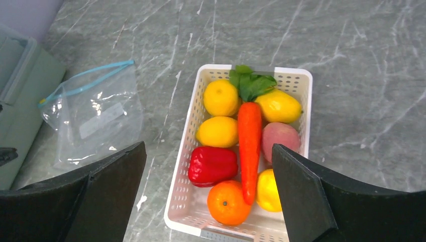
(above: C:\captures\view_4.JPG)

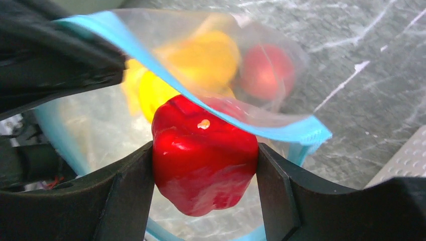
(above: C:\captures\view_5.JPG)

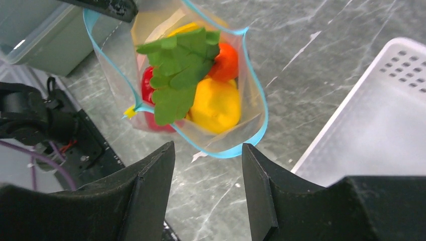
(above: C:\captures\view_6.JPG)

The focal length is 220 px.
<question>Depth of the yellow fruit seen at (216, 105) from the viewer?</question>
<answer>roughly 27.3 cm</answer>
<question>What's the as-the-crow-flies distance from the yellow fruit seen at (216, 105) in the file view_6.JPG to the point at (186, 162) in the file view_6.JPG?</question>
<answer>roughly 16.0 cm</answer>
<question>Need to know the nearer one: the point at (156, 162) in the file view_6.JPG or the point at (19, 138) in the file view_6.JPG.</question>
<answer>the point at (156, 162) in the file view_6.JPG</answer>
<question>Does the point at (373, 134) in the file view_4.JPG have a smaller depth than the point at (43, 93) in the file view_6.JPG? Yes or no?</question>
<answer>yes</answer>
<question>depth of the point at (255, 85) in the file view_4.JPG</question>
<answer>roughly 40.9 cm</answer>
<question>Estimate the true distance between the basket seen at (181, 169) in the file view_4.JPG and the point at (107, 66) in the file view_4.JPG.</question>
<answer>roughly 38.7 cm</answer>
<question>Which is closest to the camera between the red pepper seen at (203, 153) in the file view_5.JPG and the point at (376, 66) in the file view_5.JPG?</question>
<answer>the red pepper seen at (203, 153) in the file view_5.JPG</answer>
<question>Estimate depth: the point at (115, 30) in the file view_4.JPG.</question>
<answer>roughly 63.1 cm</answer>
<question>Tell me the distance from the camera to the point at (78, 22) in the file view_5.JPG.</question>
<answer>roughly 7.7 cm</answer>
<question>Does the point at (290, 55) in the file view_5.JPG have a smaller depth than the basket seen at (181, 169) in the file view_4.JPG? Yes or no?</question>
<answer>yes</answer>
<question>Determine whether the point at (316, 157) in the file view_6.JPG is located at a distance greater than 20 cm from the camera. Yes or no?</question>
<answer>yes</answer>
